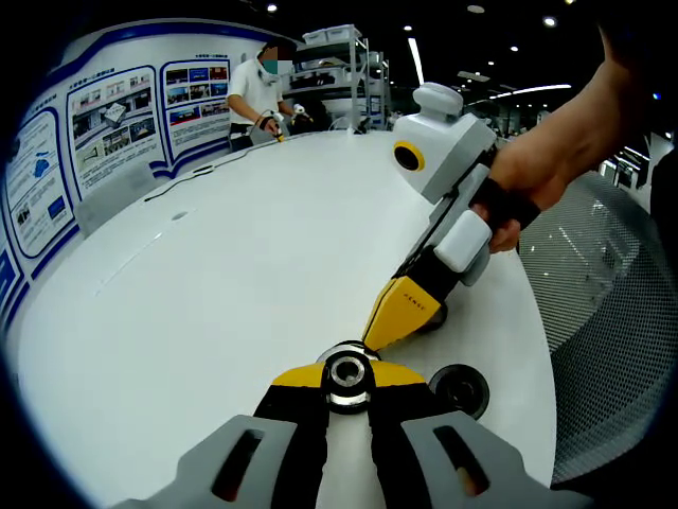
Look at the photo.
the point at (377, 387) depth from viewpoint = 0.079 meters
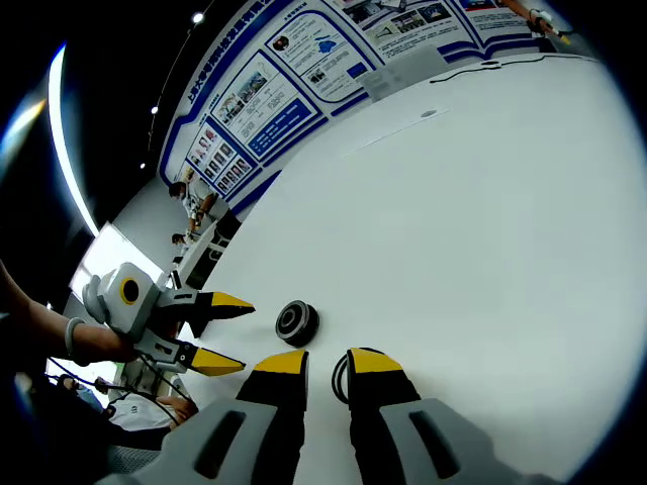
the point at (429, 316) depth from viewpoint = 0.129 meters
